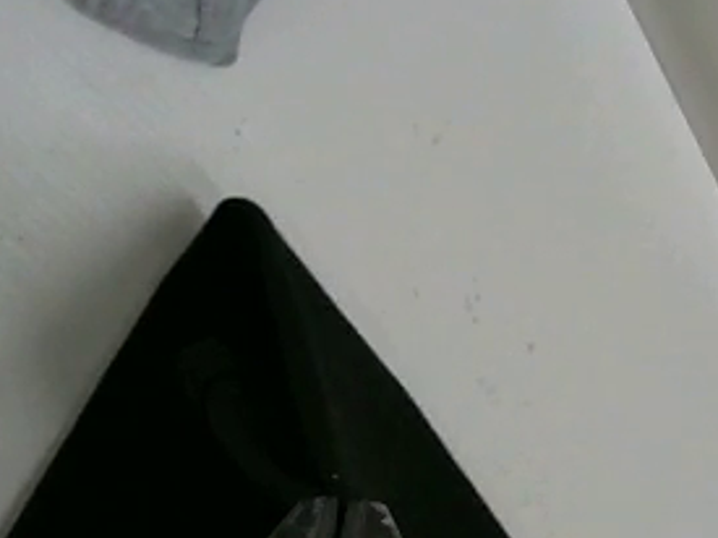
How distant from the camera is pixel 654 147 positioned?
0.510 m

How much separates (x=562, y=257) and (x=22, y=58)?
0.816ft

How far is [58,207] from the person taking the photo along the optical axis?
0.807 feet

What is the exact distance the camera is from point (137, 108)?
0.268 metres

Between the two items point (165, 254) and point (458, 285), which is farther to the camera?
point (458, 285)

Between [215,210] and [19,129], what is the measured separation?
59mm

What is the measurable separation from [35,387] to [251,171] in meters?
0.094

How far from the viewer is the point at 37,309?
23.8cm

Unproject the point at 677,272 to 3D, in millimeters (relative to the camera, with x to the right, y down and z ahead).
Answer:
(162, 3, 518)

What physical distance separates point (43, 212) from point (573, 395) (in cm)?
25.1

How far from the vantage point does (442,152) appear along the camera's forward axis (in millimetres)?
370

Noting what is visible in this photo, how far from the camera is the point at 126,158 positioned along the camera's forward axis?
264 mm

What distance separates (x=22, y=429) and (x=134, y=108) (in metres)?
0.088

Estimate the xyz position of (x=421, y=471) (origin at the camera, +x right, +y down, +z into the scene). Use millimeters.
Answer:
(21, 67, 331)

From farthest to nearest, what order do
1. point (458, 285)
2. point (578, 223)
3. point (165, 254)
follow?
1. point (578, 223)
2. point (458, 285)
3. point (165, 254)

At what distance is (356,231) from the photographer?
1.076 feet

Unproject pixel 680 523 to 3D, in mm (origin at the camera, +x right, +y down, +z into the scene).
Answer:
(159, 125, 489)

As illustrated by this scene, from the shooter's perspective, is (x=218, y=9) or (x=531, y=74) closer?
(x=218, y=9)

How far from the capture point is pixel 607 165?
469 millimetres

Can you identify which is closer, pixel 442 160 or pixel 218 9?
pixel 218 9

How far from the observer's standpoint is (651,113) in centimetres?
51.1

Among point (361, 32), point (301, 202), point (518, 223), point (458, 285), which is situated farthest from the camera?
point (518, 223)

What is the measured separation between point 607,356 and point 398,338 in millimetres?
147
